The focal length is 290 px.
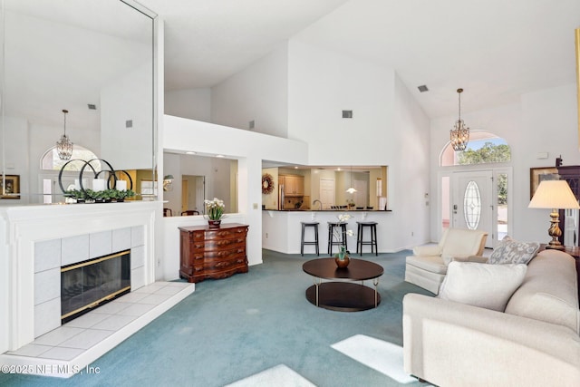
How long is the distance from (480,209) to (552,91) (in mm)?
2896

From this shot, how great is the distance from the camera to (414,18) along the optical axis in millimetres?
5102

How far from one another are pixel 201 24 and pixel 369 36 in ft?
10.6

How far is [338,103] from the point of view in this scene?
263 inches

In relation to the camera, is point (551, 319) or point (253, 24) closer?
point (551, 319)

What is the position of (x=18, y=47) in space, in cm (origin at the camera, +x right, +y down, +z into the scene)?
(-260, -140, 281)

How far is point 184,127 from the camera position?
15.3 ft

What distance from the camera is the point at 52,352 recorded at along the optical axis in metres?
2.37

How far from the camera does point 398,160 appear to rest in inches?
268

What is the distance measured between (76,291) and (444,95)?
7.82 m

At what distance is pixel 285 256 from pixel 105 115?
428cm

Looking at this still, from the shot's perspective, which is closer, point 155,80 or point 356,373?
point 356,373

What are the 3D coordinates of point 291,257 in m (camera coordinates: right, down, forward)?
(0.03, 1.38, 6.28)

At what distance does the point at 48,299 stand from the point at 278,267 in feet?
11.2

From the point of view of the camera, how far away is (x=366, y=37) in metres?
5.89

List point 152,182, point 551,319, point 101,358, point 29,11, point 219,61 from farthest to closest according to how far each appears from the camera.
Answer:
point 219,61, point 152,182, point 29,11, point 101,358, point 551,319

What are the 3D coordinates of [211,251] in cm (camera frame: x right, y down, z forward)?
(-125, 92, 466)

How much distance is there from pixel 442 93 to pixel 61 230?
7.60 meters

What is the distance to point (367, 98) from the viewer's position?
21.9ft

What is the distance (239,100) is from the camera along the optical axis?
7.71 meters

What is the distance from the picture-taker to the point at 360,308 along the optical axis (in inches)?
134

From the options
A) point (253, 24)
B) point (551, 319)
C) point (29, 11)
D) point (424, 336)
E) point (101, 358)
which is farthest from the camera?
point (253, 24)

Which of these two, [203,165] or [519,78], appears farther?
[203,165]
